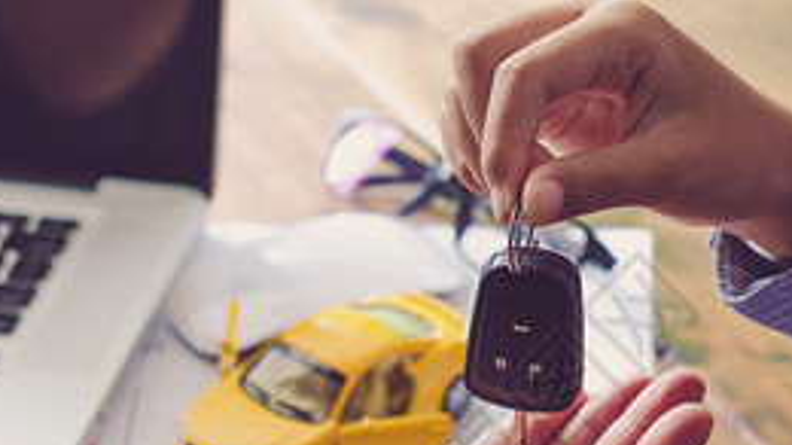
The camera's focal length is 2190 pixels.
the eyeglasses long side:
0.123 meters
the white mouse span:
0.104 meters
the white mouse camera range:
0.798 meters
farther from camera (the car key vs the eyeglasses):
the eyeglasses
